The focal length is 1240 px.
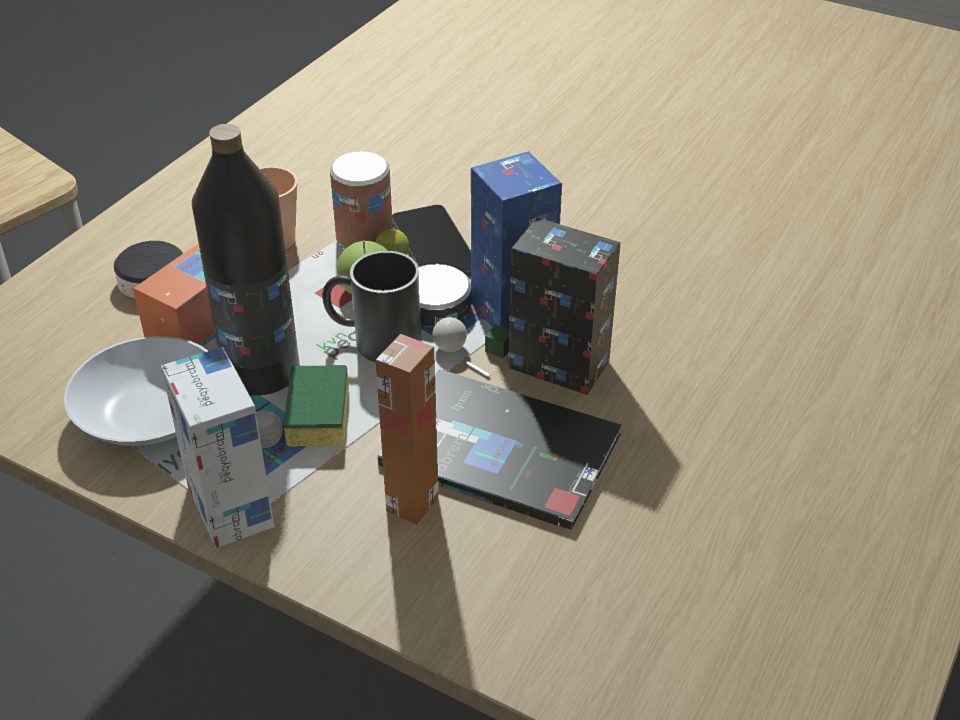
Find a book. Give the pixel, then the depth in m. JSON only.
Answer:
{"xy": [518, 449], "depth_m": 1.305}

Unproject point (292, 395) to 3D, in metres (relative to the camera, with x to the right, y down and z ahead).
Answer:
(-0.202, 0.038, 1.337)

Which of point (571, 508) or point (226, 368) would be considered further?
point (571, 508)

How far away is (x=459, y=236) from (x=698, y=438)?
44.3 cm

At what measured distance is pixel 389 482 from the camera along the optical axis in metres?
1.225

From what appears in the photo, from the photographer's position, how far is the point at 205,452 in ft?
3.730

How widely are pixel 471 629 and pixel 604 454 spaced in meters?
0.253

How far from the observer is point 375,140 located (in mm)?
1790

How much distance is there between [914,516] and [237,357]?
0.727m

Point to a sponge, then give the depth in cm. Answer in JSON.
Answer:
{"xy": [316, 405], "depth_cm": 132.5}

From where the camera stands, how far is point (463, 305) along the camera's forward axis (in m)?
1.468

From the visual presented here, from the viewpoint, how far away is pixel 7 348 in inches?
56.94

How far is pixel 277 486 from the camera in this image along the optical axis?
128.3 centimetres

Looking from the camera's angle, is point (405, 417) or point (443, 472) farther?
point (443, 472)

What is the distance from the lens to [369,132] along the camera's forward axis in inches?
71.13

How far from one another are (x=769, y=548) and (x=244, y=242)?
0.604m

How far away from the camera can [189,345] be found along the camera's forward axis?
4.571 ft

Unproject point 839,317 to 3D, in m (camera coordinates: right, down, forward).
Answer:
(0.431, -0.051, 1.493)
